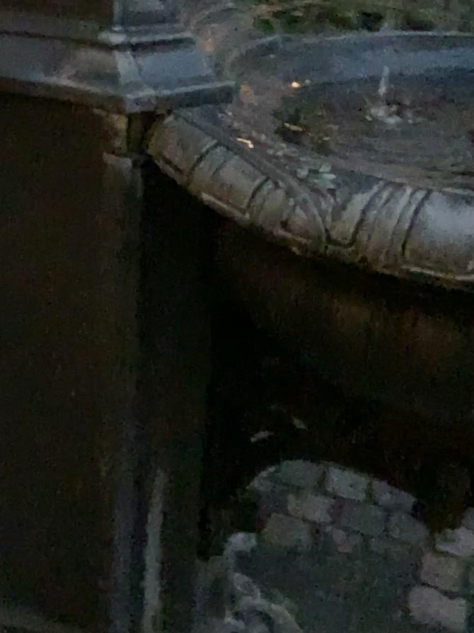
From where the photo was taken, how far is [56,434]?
45.0 inches

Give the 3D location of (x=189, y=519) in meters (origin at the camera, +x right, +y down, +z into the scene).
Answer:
(-0.05, 0.22, 1.25)

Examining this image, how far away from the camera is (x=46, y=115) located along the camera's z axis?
39.3 inches

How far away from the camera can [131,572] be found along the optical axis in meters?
1.18

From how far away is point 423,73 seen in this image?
1222 mm

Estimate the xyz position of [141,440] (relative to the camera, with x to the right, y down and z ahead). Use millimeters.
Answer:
(-95, 123, 1117)

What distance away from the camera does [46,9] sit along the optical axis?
3.25 feet

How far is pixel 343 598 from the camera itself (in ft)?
6.51

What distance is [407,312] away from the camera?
0.89 m

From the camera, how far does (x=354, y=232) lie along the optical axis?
801 millimetres

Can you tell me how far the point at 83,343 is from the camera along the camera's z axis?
1.08m

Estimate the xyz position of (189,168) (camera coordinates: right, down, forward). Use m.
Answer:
(-0.04, -0.12, 0.90)
